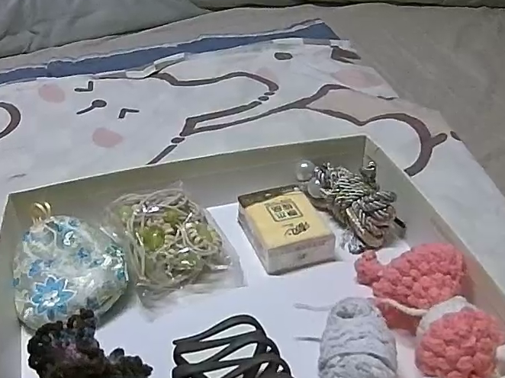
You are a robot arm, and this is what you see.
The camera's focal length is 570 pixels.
For a robot that picked up the blue floral pouch, which way would it carry it to reach the small yellow box at <289, 229>, left or right in the frame? -> right
The small yellow box at <289, 229> narrower than 29 mm? -> no
